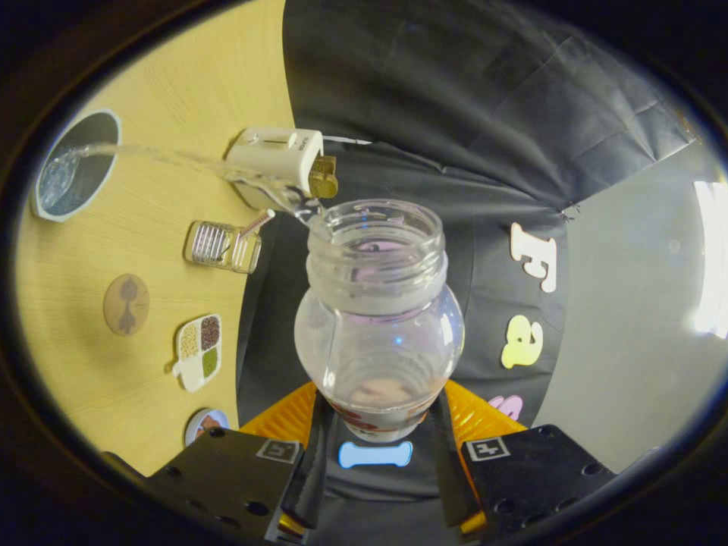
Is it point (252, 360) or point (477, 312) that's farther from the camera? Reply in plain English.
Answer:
In terms of distance to the camera, between point (252, 360) and point (477, 312) the larger belongs to point (477, 312).
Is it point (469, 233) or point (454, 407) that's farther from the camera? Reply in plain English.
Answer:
In terms of distance to the camera, between point (469, 233) and point (454, 407) the larger belongs to point (469, 233).
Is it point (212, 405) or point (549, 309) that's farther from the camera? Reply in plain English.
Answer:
In terms of distance to the camera, between point (212, 405) and point (549, 309) the larger belongs to point (549, 309).
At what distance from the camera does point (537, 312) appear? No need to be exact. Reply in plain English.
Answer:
Measured from the camera, point (537, 312) is 87 centimetres away.
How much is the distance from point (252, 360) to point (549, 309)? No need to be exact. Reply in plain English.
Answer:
A straight line from point (252, 360) to point (549, 309) would be 122 centimetres long.
